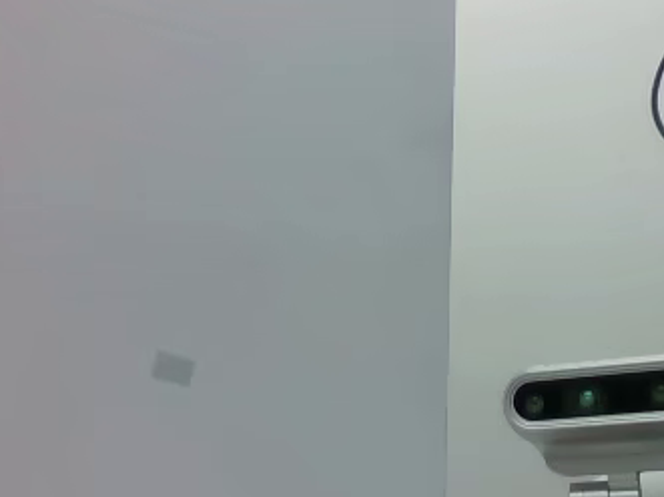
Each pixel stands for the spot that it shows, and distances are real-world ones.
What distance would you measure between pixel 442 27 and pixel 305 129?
0.126 meters

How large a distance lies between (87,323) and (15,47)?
222 mm

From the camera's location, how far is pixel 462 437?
1858mm

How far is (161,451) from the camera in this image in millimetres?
914

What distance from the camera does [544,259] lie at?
1.863m

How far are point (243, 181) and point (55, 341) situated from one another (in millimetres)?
189

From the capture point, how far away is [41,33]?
0.953m

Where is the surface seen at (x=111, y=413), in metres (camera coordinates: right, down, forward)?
(-0.167, 0.125, 0.921)

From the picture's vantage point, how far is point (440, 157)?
907 millimetres

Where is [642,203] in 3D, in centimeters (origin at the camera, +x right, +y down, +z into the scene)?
(46.9, -6.8, 184.9)

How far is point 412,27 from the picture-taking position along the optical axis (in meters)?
0.917

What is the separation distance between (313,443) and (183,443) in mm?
99

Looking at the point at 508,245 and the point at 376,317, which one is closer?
the point at 376,317

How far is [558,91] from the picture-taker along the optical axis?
6.184 feet

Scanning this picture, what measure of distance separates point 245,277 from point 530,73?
1086 mm

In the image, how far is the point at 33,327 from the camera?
0.933 metres

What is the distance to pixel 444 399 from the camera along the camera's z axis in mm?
890

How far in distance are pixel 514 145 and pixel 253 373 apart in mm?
1066

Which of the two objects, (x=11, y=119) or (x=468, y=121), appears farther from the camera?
(x=468, y=121)

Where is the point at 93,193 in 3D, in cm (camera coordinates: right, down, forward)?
(-18.2, -4.2, 93.7)

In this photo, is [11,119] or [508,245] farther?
[508,245]
